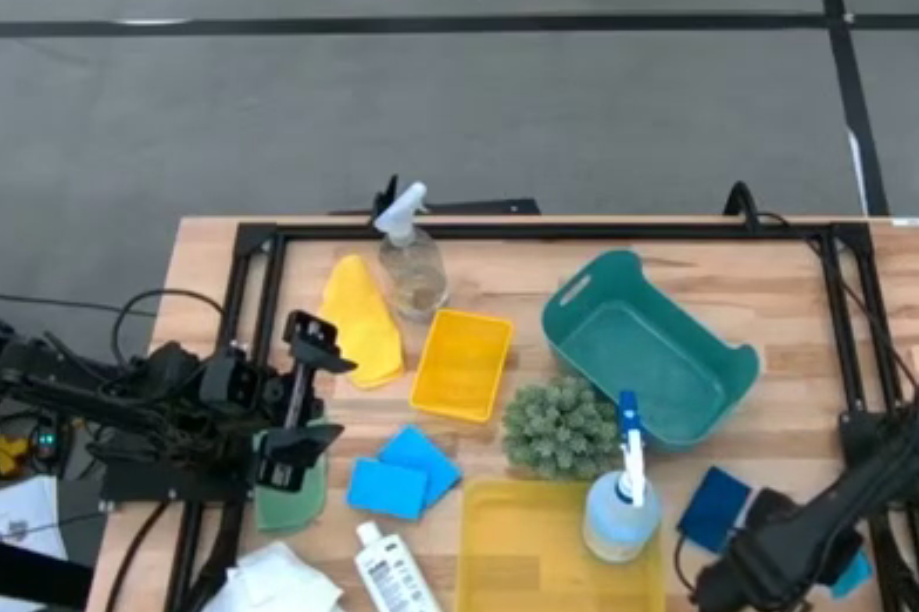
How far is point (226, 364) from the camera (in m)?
0.712
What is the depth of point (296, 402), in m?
0.756
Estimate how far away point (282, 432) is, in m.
0.717
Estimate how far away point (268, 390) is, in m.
0.750
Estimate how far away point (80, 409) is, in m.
0.835
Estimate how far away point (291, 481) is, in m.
0.755
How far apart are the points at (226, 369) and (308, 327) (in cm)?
10.0
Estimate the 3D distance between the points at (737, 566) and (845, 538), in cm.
19.1
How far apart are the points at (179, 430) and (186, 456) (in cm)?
11.9
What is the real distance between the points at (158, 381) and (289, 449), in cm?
14.5
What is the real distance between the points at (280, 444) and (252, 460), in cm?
3.1
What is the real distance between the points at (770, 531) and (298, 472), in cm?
46.3
